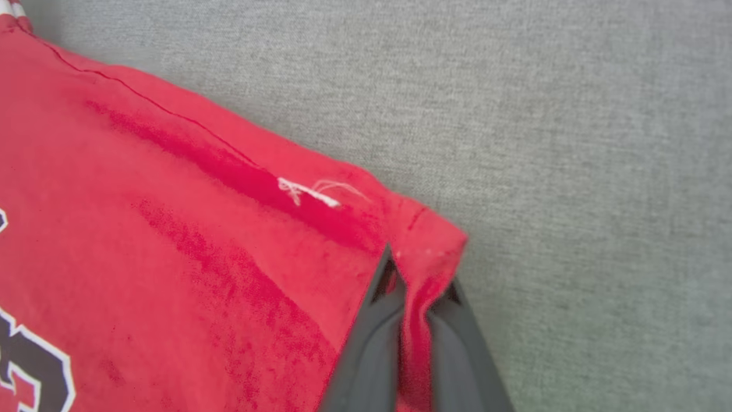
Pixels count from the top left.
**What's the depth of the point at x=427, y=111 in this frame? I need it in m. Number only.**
0.147

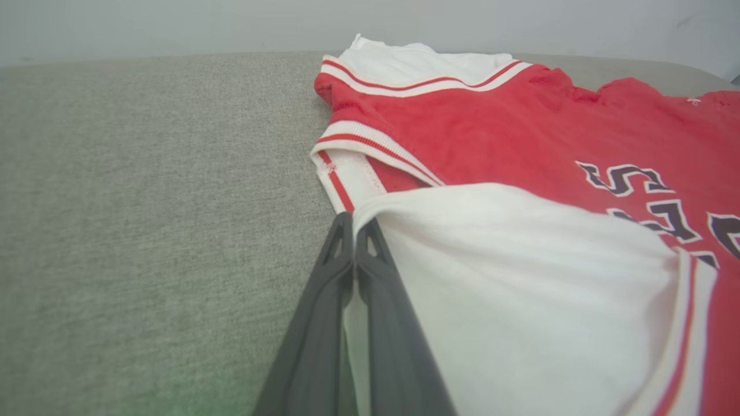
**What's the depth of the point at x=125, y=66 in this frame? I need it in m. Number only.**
0.193

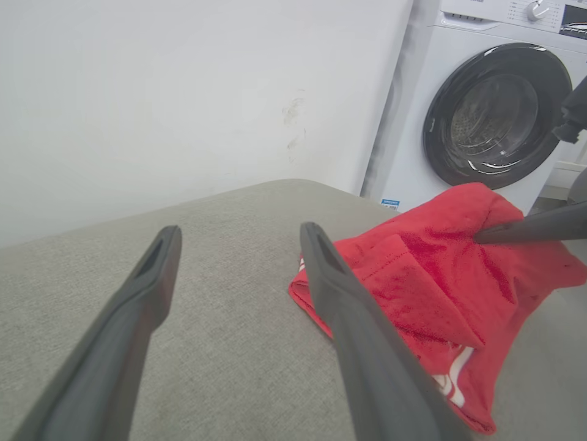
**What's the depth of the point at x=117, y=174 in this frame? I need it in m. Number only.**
0.512

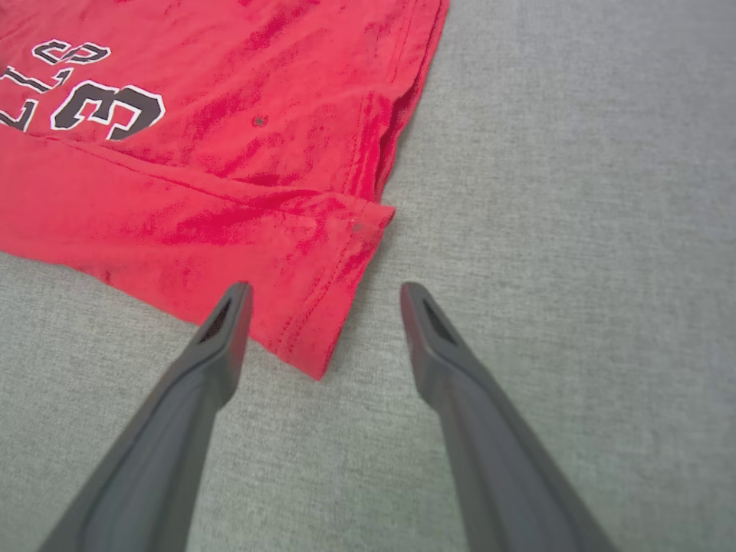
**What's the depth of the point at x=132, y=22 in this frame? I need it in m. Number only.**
0.254

